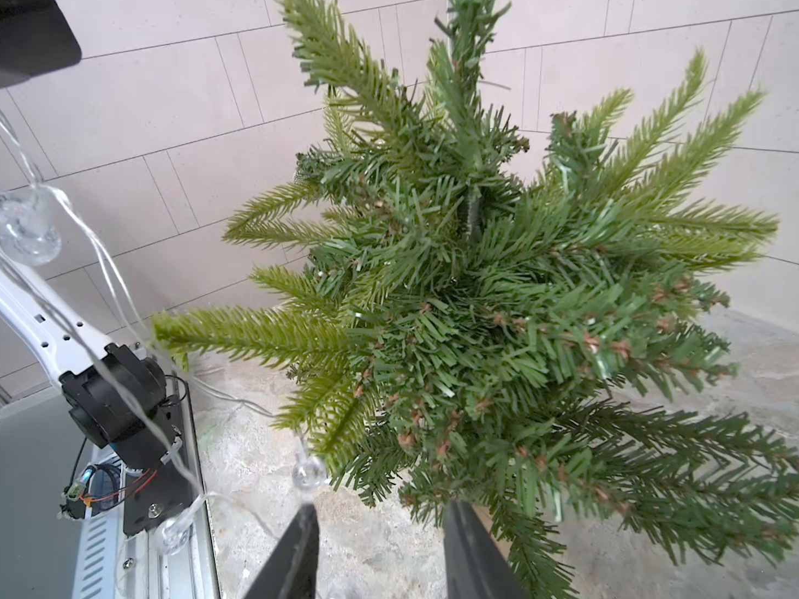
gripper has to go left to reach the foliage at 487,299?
No
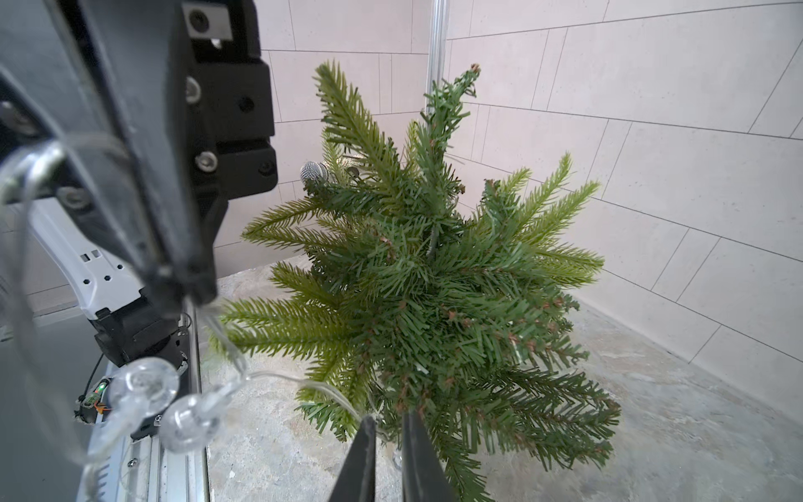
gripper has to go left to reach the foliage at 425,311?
No
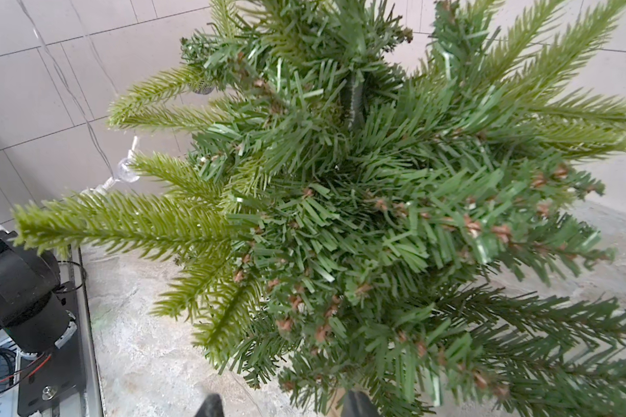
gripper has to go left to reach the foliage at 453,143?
No
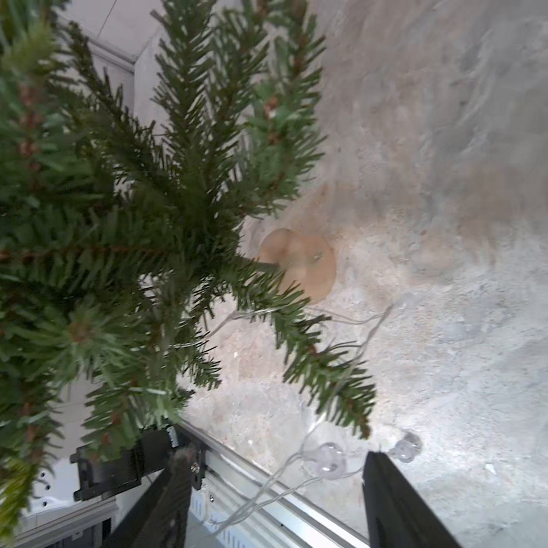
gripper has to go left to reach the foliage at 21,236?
Yes
